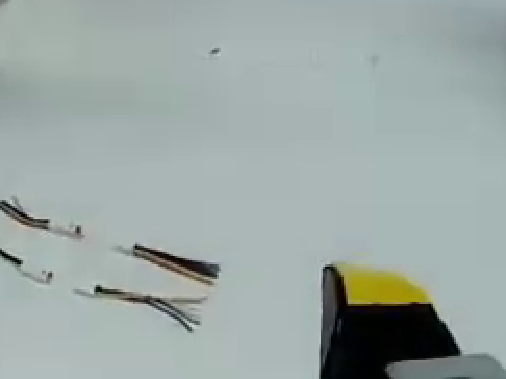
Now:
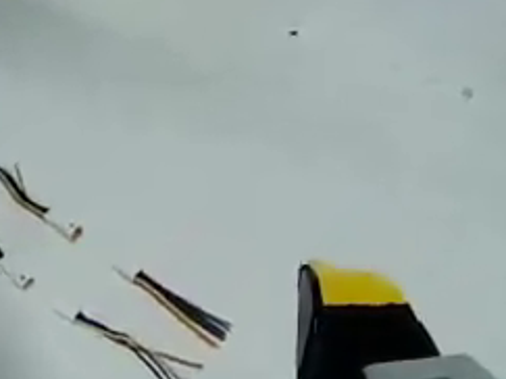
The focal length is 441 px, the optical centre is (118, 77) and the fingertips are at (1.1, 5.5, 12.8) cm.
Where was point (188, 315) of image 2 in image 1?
[184, 267]
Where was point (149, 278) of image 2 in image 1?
[145, 248]
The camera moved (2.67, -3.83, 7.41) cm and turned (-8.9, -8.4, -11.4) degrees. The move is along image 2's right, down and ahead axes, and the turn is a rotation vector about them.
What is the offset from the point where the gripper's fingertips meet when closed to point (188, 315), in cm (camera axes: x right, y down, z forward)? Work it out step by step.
In image 1: (184, 267)
Lens distortion: too large to triangulate
Estimated depth ≈ 22.6 cm
Right of the camera ≈ 4.0 cm
Down from the camera ≈ 13.8 cm
From the fingertips = (right, down, depth) - fingertips = (4.0, 13.8, 22.6) - (1.1, 5.5, 12.8) = (2.9, 8.3, 9.8) cm
Would closing now pinch that exact spot? no
